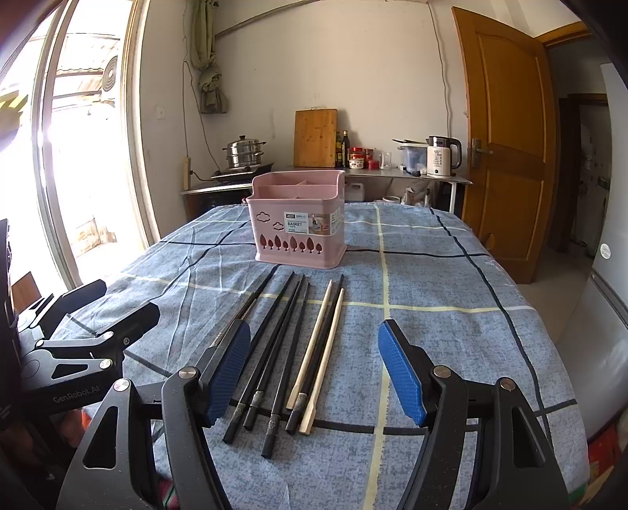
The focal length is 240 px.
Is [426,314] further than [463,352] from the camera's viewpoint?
Yes

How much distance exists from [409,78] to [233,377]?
1911 mm

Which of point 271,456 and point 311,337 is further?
point 311,337

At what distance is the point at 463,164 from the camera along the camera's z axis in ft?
4.056

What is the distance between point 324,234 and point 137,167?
1451mm

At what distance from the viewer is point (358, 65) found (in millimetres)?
1266

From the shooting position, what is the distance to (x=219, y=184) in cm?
141.3

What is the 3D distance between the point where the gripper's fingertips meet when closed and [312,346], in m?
0.113

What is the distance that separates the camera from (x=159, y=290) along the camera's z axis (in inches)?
13.23

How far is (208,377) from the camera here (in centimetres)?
7.3

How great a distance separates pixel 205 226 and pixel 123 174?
1.142m

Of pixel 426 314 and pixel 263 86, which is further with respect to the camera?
pixel 263 86

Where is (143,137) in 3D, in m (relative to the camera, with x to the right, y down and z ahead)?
(-1.020, -0.767, 1.048)

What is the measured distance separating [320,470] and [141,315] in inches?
6.38

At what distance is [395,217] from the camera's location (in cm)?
57.6

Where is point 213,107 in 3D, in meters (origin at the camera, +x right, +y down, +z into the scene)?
(-0.778, -1.236, 1.501)

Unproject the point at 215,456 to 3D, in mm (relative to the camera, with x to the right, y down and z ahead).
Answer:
(-73, 146, 129)

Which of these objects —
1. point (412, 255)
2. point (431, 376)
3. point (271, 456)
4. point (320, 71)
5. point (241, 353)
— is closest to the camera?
point (431, 376)

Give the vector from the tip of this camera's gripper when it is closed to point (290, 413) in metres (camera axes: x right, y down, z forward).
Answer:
(-0.019, 0.085, 0.039)

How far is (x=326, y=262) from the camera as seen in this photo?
0.375m

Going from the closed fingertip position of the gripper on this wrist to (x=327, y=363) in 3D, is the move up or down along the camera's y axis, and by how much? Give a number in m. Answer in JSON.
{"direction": "down", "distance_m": 0.056}

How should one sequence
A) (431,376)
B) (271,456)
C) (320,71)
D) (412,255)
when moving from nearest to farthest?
1. (431,376)
2. (271,456)
3. (412,255)
4. (320,71)

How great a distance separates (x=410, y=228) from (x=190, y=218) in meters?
1.557

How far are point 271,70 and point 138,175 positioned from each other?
4.031ft

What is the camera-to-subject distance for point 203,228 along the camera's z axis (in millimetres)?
598

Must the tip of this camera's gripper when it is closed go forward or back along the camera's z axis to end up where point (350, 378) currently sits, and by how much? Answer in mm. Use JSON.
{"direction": "forward", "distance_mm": 66}

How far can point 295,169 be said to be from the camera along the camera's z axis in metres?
1.560
